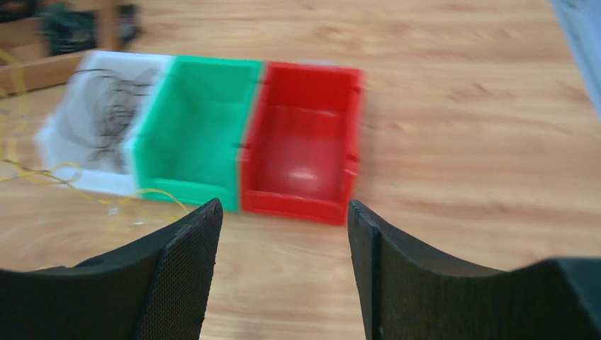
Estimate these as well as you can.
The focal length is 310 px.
- I need to know whether the red bin at <299, 166> is less than 10 centimeters from the hand's fingertips. (Y/N)
- N
